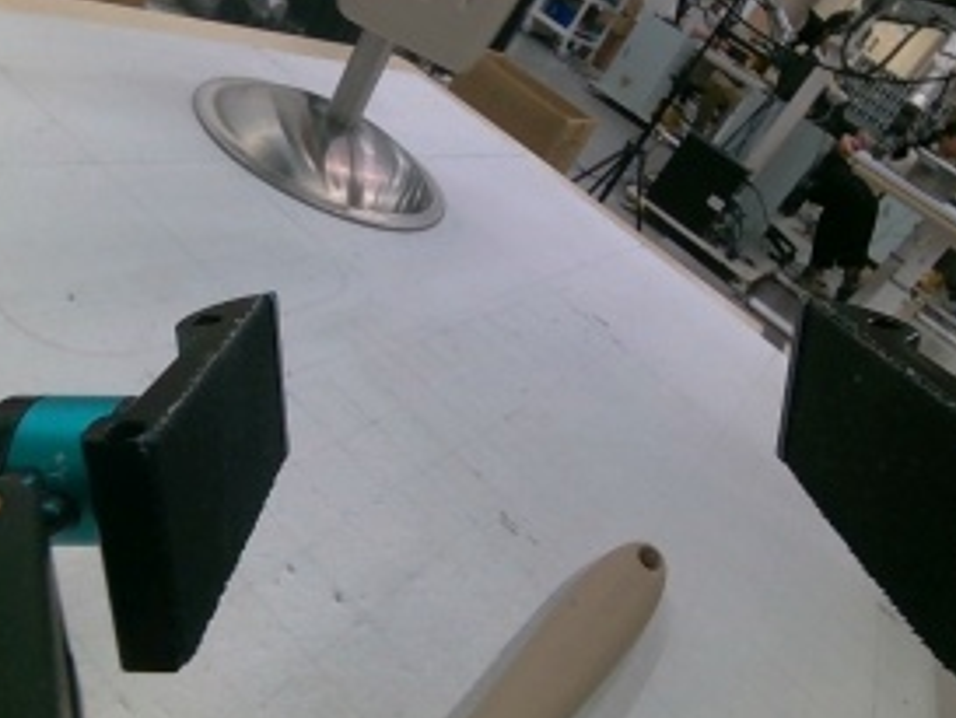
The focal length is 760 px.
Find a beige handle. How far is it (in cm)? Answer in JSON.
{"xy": [583, 632], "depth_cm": 20.7}
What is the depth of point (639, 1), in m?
4.70
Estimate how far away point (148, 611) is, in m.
0.07
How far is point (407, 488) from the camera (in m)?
0.24
